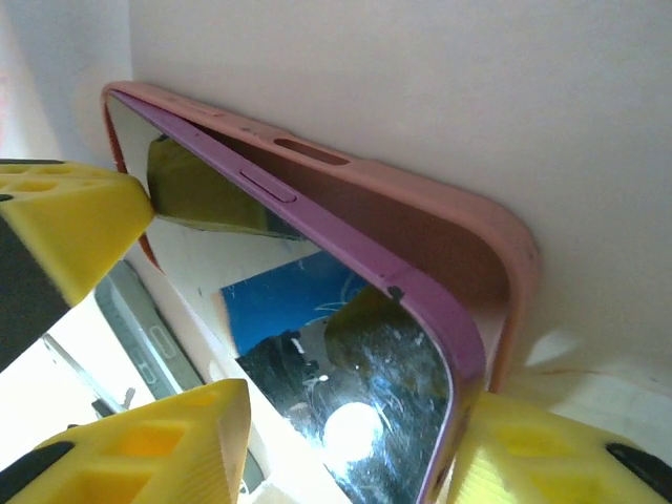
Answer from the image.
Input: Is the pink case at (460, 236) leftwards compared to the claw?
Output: Nope
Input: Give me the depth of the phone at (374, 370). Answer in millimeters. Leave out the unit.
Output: 74
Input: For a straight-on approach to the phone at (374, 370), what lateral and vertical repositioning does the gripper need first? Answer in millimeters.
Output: right 6, then up 20
